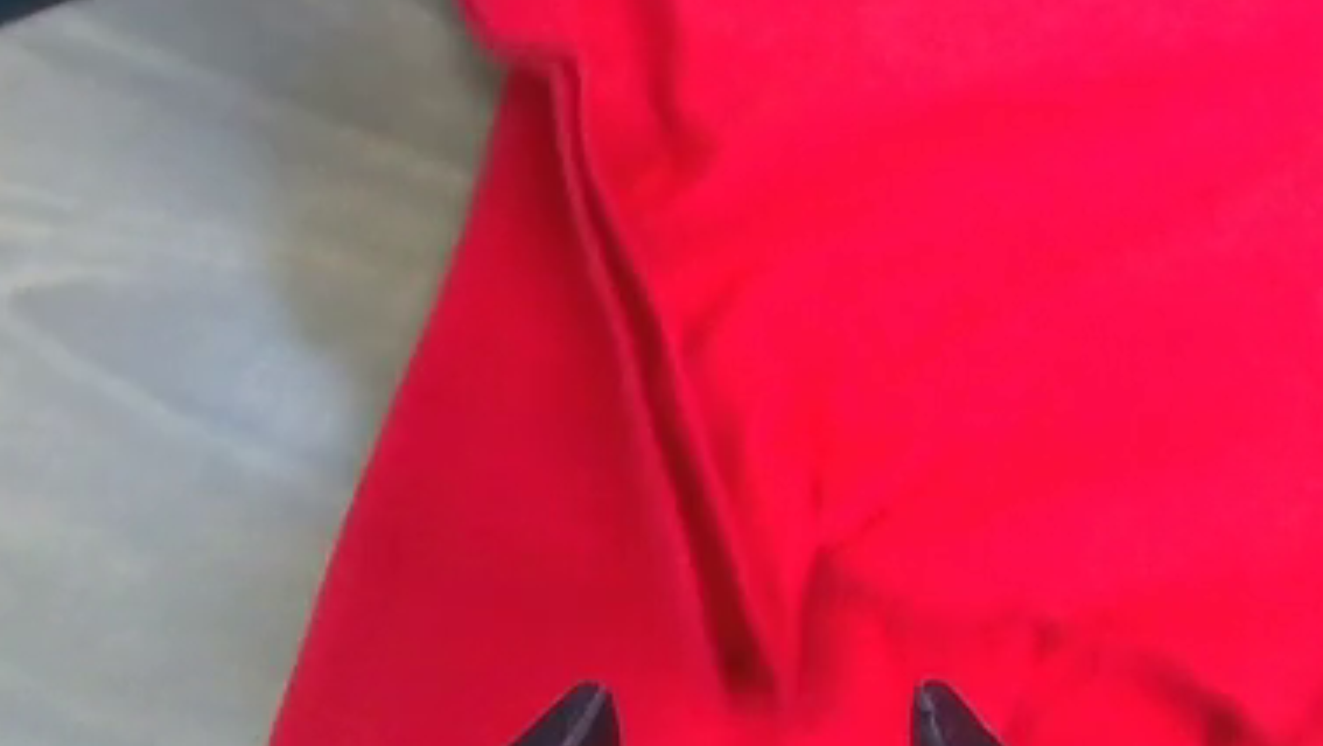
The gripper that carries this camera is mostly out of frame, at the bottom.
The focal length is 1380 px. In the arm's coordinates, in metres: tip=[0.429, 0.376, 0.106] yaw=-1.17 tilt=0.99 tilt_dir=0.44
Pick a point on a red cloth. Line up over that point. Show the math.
Red cloth: at (1202, 225)
Where the gripper would land: (804, 708)
Error right in the picture ≈ 0.066 m
Error up in the picture ≈ 0.079 m
Picture right, in the arm's axes = (cos(yaw), sin(yaw)) = (cos(-1.17), sin(-1.17)) = (0.390, -0.921)
Picture up, in the arm's axes = (-sin(yaw), cos(yaw)) = (0.921, 0.390)
Move = error right × picture right + error up × picture up = 0.066 × (0.390, -0.921) + 0.079 × (0.921, 0.390) = (0.098, -0.030) m
New position = tip + move = (0.429, 0.376) + (0.098, -0.030) = (0.527, 0.346) m
Distance to move = √(0.098² + (-0.030)²) = 0.102 m
Lined up to begin with (within 0.02 m)? 0.102 ≥ 0.02, so no
